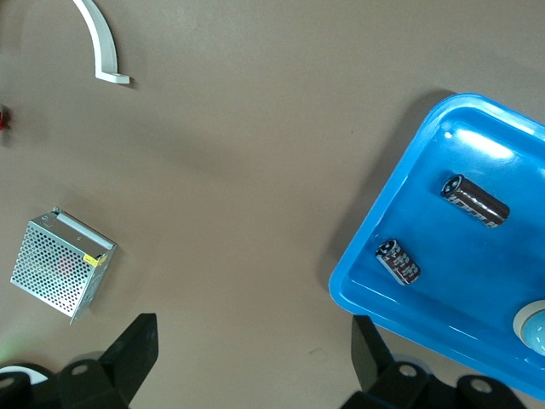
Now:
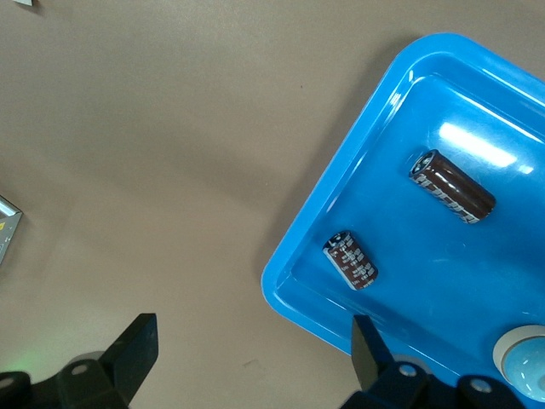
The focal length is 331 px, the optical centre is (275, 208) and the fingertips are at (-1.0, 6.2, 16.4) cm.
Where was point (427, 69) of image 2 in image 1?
[453, 116]
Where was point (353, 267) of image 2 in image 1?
[402, 268]
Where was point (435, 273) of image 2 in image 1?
[465, 267]
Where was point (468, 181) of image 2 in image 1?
[489, 197]
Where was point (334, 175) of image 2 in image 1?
[385, 198]
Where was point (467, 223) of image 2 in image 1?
[488, 228]
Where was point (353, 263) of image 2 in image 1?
[402, 265]
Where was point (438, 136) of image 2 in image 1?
[461, 163]
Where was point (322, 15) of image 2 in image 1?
[365, 77]
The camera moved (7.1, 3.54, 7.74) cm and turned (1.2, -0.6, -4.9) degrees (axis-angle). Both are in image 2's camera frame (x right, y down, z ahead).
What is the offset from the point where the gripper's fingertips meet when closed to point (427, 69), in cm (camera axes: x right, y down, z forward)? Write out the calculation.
In image 1: (453, 116)
Lens distortion: small
With the camera's turn undone = (453, 116) rotated by (-1.2, 0.6, 4.9) degrees = (464, 139)
Shift in y = 139 - 69 = 70 px
Pixels from centre = 139 - 208 = -69 px
Depth = (focal length * move down - pixels from centre * move ahead) / shift = (331 * 3.54 - (-69) * 7.74) / 70 = (1171.74 - (-534.06)) / 70 = 1705.8 / 70 = 24.4 cm
Right of the camera: about 11.3 cm
Down from the camera: about -10.3 cm
Offset = (right, down, depth) - fingertips = (11.3, -10.3, 24.4) - (-1.0, 6.2, 16.4) = (12.3, -16.5, 8.0) cm
Is that point where the fingertips would close? no
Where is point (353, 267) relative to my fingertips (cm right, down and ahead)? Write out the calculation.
In image 1: (402, 268)
Lens distortion: small
With the camera's turn undone = (402, 268) rotated by (-1.2, 0.6, 4.9) degrees = (401, 286)
Shift in x = 401 - 353 = 48 px
Pixels from centre = 401 - 275 = 126 px
Depth = (focal length * move right - pixels from centre * move ahead) / shift = (331 * 7.1 - 126 * 7.74) / 48 = (2350.1 - 975.24) / 48 = 1374.86 / 48 = 28.6 cm
Right of the camera = (x - centre x) * depth / focal length = (353 - 275) * 28.6 / 331 = 6.7 cm
Down from the camera = (y - centre y) * depth / focal length = (267 - 208) * 28.6 / 331 = 5.1 cm
Offset = (right, down, depth) - fingertips = (6.7, 5.1, 28.6) - (-1.0, 6.2, 16.4) = (7.7, -1.1, 12.2) cm
Is that point where the fingertips would close? no
